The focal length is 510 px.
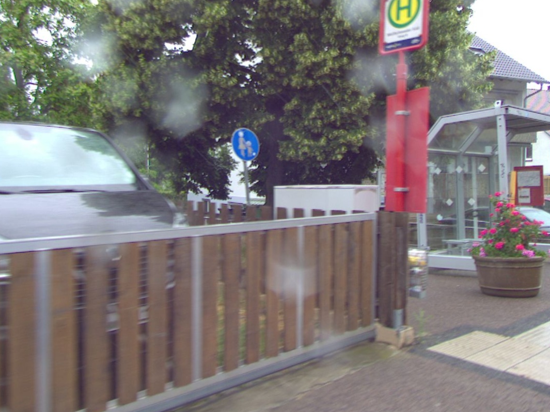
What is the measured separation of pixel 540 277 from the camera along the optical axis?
25.4 feet

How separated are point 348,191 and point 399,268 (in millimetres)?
4588

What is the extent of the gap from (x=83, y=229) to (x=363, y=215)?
2.30 m

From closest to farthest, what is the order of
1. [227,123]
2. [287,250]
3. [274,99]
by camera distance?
[287,250] → [227,123] → [274,99]

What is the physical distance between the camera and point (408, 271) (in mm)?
8802

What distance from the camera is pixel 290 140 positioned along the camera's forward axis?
35.2 feet

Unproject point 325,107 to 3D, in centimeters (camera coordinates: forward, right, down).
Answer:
(1026, 99, -189)

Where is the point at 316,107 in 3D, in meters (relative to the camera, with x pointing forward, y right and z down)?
(10.17, 0.81, -1.87)

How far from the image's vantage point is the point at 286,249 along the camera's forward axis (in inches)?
210

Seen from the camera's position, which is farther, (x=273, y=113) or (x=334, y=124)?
(x=273, y=113)

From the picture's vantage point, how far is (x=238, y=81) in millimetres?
11788

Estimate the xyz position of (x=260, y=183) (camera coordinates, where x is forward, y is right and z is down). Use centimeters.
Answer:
(1380, -43, -58)

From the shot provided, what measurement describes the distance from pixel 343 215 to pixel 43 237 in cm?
230

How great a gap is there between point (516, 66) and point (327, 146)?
21938 mm

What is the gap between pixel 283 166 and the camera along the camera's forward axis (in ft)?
51.4

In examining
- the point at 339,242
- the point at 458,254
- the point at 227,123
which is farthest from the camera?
the point at 227,123

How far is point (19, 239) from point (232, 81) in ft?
32.9

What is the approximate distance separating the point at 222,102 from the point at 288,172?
17.6 feet

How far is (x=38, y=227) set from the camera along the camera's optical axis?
2578 mm

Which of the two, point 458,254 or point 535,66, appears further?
point 535,66

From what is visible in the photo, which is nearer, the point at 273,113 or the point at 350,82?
the point at 350,82

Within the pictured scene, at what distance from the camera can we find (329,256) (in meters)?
5.02

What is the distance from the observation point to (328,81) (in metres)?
10.5
